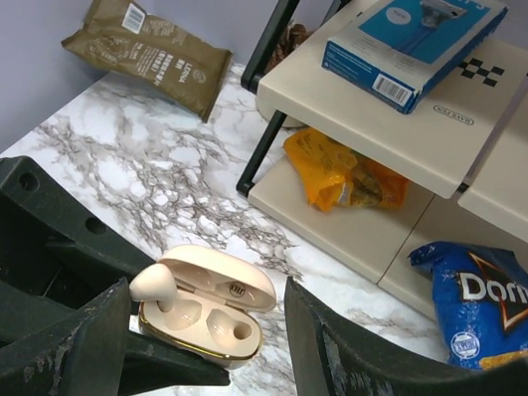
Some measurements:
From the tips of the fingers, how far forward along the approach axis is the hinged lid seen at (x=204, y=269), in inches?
0.5
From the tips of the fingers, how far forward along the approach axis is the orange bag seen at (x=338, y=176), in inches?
12.6
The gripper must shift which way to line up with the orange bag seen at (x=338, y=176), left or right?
right
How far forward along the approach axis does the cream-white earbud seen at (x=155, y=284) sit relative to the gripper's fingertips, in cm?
0.5
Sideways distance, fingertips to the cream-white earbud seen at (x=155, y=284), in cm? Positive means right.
-2.1
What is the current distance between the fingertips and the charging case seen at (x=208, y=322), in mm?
20
